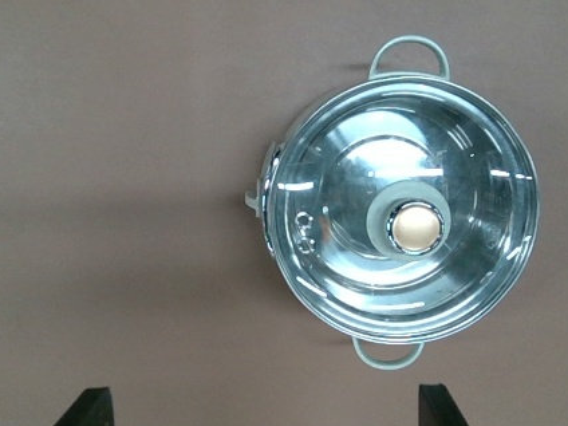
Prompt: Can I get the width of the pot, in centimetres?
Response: 24

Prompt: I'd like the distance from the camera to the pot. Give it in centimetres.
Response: 42

